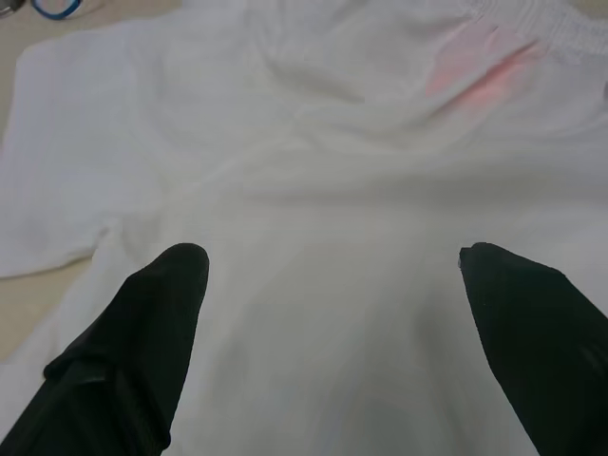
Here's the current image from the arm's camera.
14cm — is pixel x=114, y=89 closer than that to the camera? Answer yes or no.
No

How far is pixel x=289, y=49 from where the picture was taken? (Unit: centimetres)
26.5cm

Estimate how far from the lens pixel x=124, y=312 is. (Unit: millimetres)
66mm

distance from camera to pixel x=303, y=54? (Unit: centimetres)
25.9cm

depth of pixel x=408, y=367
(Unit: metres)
0.135m

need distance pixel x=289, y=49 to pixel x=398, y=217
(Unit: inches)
6.4in

